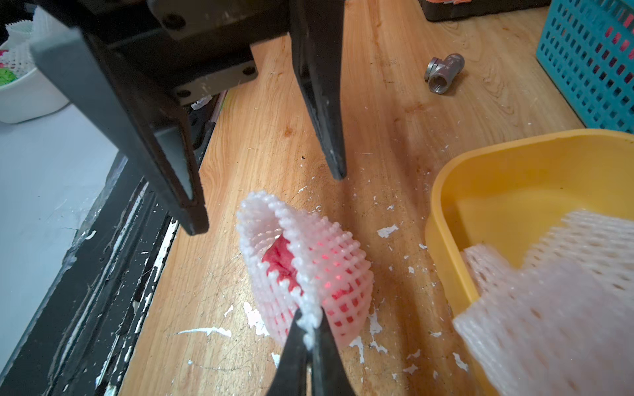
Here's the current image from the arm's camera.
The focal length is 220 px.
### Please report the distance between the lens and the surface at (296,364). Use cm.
About 6.6 cm.

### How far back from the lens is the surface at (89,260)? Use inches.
About 9.2 in.

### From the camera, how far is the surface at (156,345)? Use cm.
About 20.7 cm.

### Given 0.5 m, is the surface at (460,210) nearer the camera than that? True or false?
True.

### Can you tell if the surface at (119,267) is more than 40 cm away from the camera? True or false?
False.

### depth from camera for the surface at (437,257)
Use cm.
About 17.6 cm.

